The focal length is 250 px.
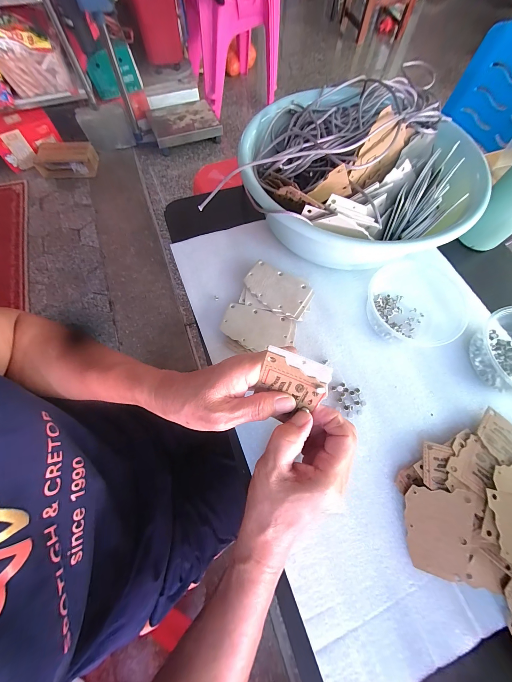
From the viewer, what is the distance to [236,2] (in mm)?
1281

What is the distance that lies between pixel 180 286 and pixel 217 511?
41.37 inches

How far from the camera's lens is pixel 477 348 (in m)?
0.311

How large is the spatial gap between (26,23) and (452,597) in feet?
7.502

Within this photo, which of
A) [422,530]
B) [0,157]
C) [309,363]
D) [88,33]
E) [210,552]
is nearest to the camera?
[309,363]

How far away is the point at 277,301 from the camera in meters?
0.325

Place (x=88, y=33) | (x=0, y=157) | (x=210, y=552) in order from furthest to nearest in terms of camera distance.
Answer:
1. (x=0, y=157)
2. (x=88, y=33)
3. (x=210, y=552)

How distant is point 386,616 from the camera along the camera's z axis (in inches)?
8.76

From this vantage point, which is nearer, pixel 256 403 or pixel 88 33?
pixel 256 403

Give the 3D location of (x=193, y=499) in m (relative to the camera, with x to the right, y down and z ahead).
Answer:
(-0.099, 0.251, 0.397)

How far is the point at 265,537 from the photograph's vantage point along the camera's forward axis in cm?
19.2

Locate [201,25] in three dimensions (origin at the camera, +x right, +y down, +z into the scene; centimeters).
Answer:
(-30.7, -177.0, 140.5)

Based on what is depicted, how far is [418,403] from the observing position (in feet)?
0.966

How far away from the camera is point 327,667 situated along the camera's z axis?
0.209 meters

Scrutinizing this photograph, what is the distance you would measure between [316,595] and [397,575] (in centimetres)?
7.9

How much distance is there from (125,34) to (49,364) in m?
2.238

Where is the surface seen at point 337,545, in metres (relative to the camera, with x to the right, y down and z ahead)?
(0.079, 0.197, 0.241)

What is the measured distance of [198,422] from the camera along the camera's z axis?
209 mm

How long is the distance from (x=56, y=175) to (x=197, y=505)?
1.995 m

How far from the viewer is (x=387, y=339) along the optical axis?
1.044 ft

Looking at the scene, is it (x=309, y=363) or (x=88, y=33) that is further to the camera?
(x=88, y=33)

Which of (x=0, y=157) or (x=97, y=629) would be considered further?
(x=0, y=157)
